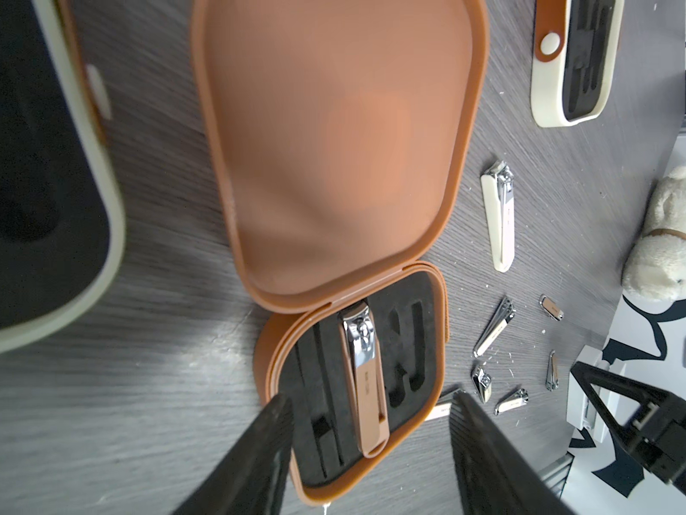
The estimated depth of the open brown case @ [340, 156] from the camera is 9.6 centimeters.
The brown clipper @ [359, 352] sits 13.6 centimeters from the camera.
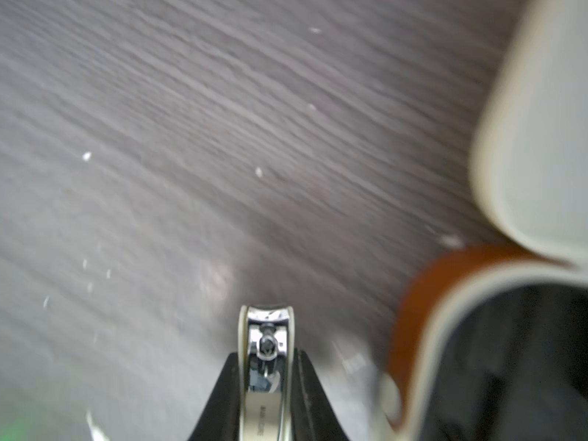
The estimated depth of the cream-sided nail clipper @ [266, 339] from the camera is 7.5 centimeters.
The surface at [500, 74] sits 8.1 centimeters from the camera.
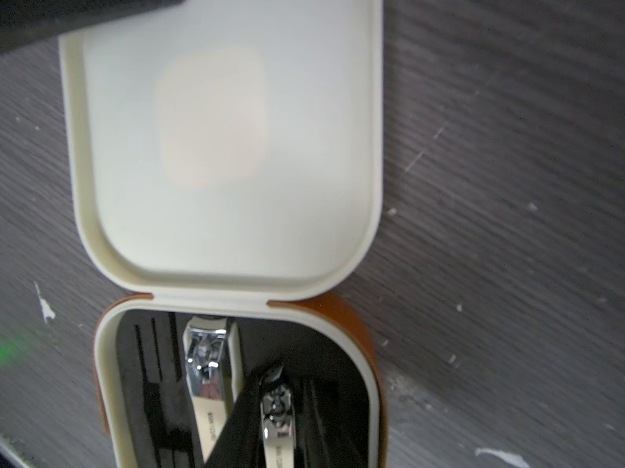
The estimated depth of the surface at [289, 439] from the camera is 8.7 centimeters.
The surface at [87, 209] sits 9.6 centimeters from the camera.
